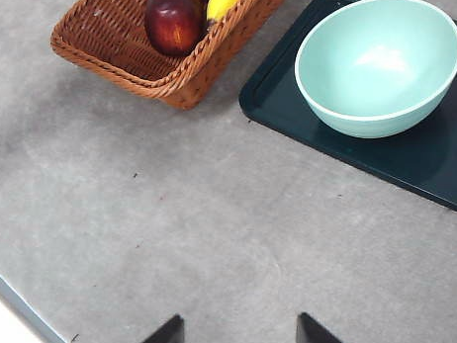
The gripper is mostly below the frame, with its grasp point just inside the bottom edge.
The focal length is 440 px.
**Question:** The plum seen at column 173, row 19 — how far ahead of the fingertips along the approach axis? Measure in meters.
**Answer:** The plum seen at column 173, row 19: 0.362 meters.

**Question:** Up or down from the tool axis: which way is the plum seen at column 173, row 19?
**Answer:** In gripper coordinates, the vertical direction toward the plum seen at column 173, row 19 is up.

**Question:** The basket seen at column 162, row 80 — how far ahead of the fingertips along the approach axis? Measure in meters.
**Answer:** The basket seen at column 162, row 80: 0.300 meters.

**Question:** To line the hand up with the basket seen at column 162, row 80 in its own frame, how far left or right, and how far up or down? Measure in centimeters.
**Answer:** It's 6.6 centimeters left and 4.7 centimeters up in the gripper's frame.

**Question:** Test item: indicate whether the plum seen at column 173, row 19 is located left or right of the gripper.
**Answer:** Left for the plum seen at column 173, row 19.

